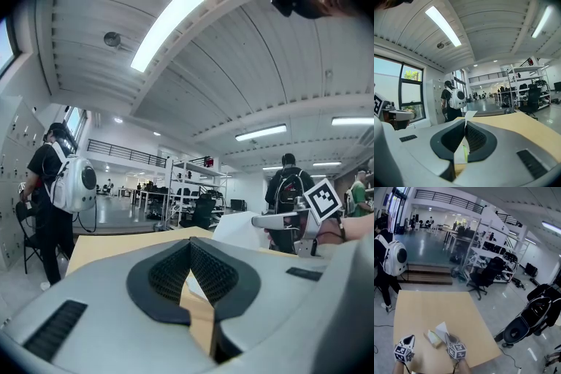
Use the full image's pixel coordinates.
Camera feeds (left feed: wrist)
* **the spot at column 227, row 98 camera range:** 1.584 m.
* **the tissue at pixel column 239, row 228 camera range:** 0.228 m.
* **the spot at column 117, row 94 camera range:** 1.539 m.
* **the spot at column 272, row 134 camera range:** 2.355 m.
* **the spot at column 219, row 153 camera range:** 4.049 m.
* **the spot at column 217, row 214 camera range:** 3.661 m.
